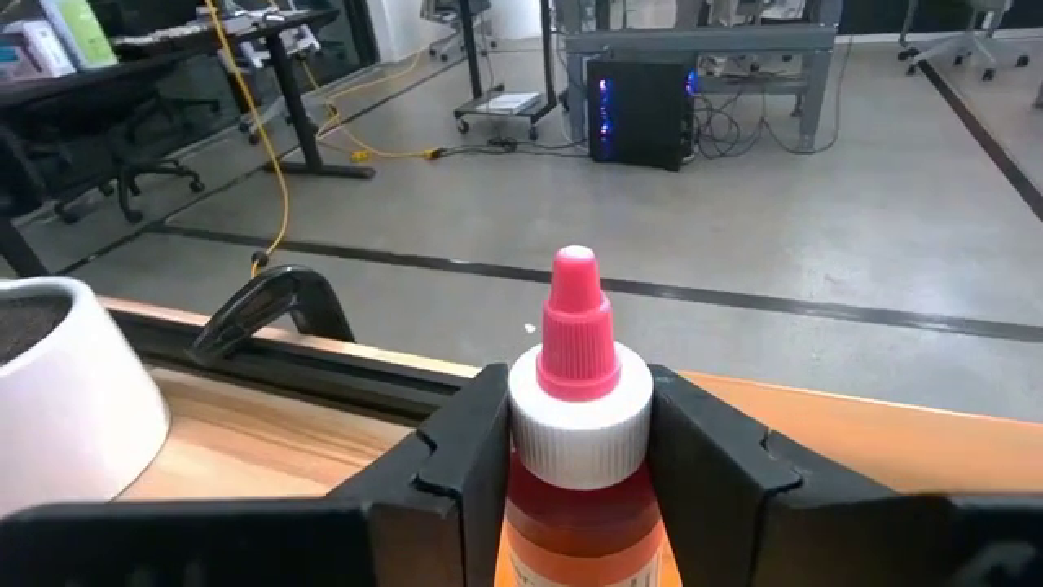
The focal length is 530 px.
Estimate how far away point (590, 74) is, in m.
2.35
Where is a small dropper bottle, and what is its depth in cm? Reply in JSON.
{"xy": [584, 527], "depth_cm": 9.1}
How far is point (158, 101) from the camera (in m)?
3.04
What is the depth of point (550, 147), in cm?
275.9
